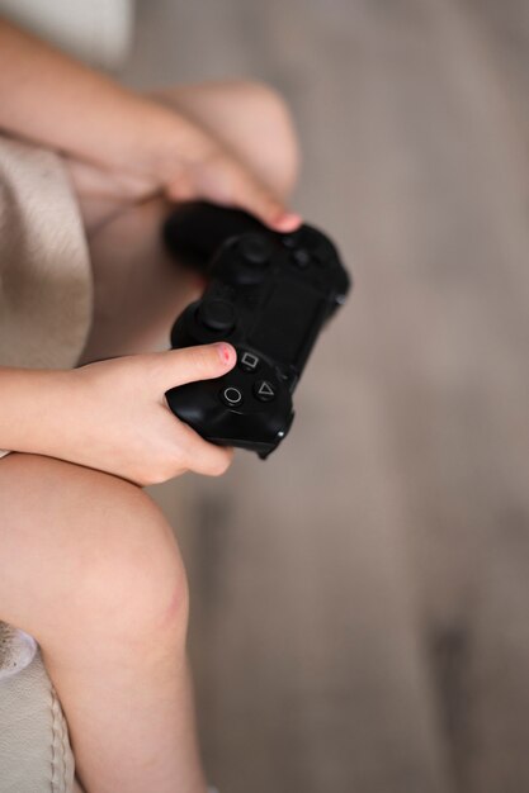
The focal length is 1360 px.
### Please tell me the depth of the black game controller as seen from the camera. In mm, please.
704

